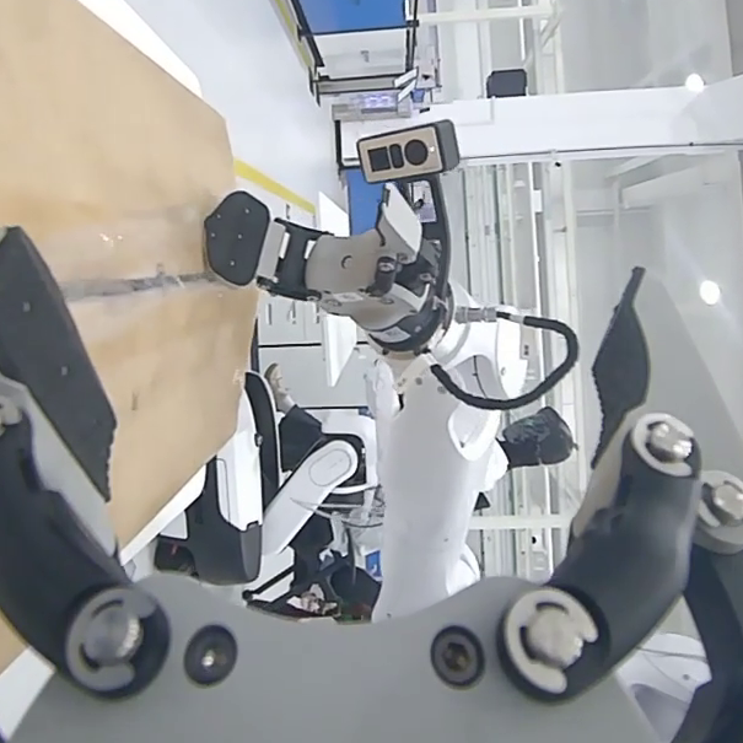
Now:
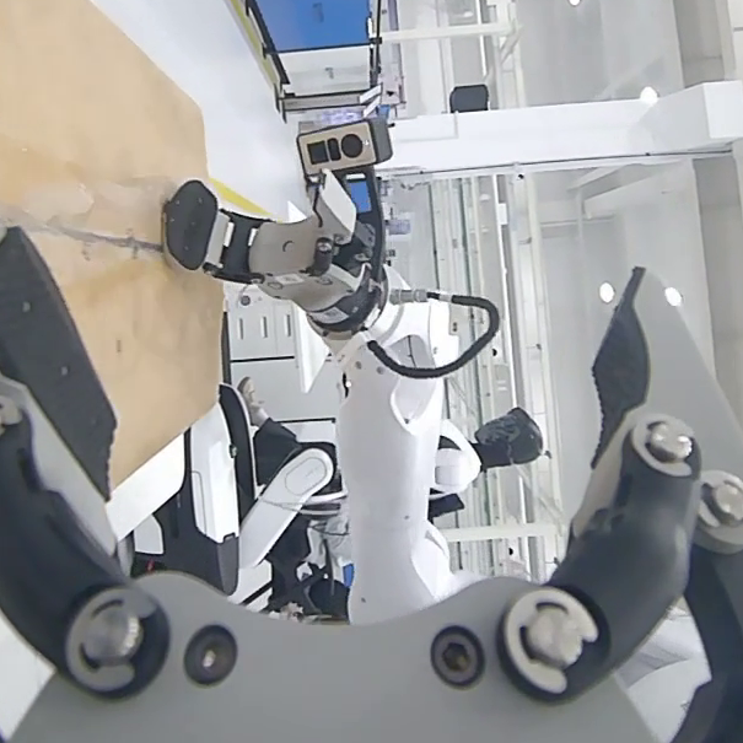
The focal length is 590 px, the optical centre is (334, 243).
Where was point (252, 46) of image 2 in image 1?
[287, 28]
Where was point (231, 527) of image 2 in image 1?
[254, 515]
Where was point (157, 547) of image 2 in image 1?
[182, 532]
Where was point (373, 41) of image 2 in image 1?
[410, 23]
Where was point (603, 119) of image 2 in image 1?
[646, 107]
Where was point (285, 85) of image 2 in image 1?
[320, 67]
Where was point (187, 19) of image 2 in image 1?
[221, 0]
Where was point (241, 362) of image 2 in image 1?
[268, 348]
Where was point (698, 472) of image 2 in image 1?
on the gripper
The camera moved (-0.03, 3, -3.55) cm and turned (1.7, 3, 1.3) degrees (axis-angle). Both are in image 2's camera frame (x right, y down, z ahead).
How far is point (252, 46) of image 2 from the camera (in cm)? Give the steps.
Match in image 1: (287, 28)
Lens distortion: small
With the camera's turn undone = (287, 28) rotated by (-1.7, -3, -1.3) degrees = (252, 48)
Disparity in y = 48 - 46 = 2 px, too small to triangulate
Depth ~ 497.1 cm
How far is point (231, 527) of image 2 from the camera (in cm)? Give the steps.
Match in image 1: (254, 515)
Lens distortion: small
With the camera's turn undone = (254, 515) rotated by (-1.7, -3, -1.3) degrees = (227, 541)
Disparity in y = 541 - 527 = 14 px
Pixels from centre = 541 - 243 = 298 px
Depth = (focal length * move down - pixels from centre * move ahead) / disparity = (590 * 3 - 298 * (-3.55)) / 14 = (1770 - (-1057.9)) / 14 = 2827.9 / 14 = 202.0 cm
